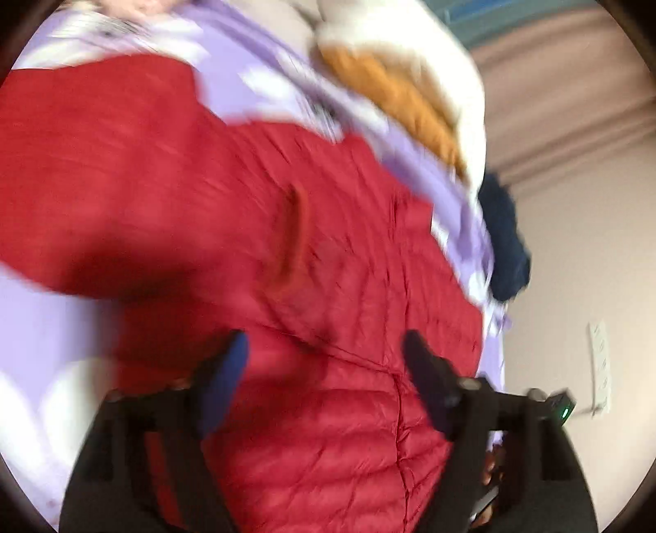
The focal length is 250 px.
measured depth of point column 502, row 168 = 1.30m
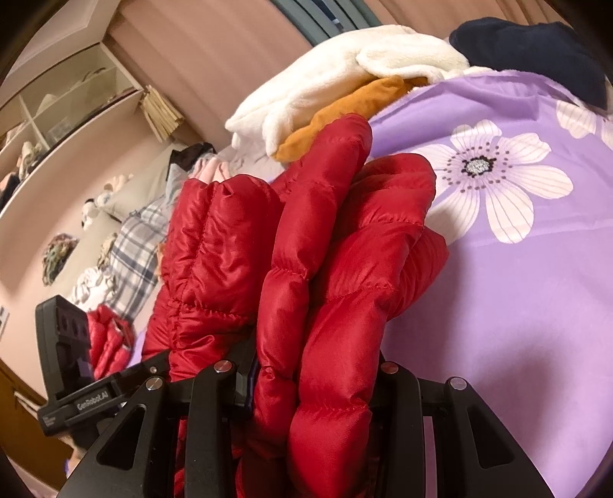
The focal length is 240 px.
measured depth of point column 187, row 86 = 1.02m
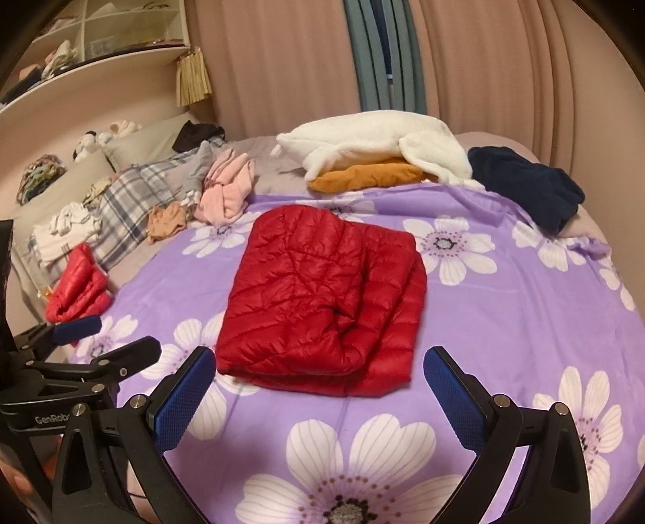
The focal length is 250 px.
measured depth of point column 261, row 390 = 0.29m
